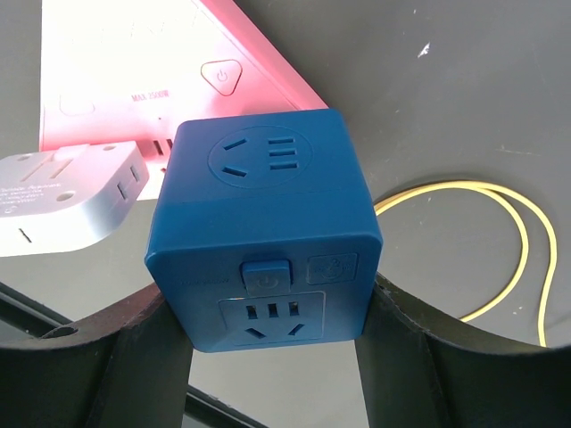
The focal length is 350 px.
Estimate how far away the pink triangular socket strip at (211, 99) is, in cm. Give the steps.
Physical size ≈ 11.6 cm
Opposite edges: (41, 99), (320, 99)
Apparent size = 320 − 41 = 279 px
Distance from the camera = focal length × physical size ÷ apparent size = 350 × 11.6 ÷ 279 = 14.6 cm
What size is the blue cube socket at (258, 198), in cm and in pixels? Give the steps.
Physical size ≈ 7.8 cm
Opposite edges: (251, 115), (271, 346)
Apparent size = √((271 − 251)² + (346 − 115)²) = 232 px
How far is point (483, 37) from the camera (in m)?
0.15
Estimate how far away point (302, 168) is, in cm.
9.9
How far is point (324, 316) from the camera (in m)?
0.11
